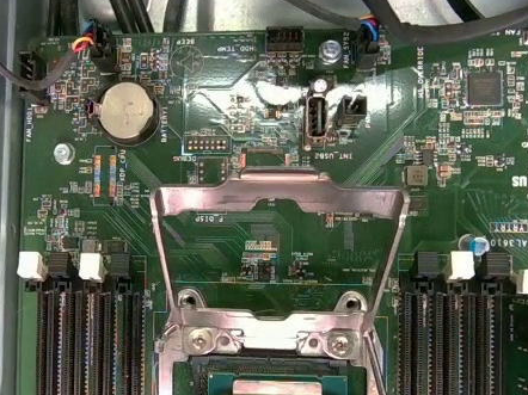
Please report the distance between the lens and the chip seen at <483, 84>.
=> Along the camera's viewing axis, the chip seen at <483, 84> is 0.159 meters out.
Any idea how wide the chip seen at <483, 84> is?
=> The chip seen at <483, 84> is roughly 0.011 meters across.
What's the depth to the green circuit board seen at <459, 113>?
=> From the lens, the green circuit board seen at <459, 113> is about 0.159 meters away.
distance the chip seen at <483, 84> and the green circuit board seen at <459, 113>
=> Between the chip seen at <483, 84> and the green circuit board seen at <459, 113>, the distance is 0.013 meters.
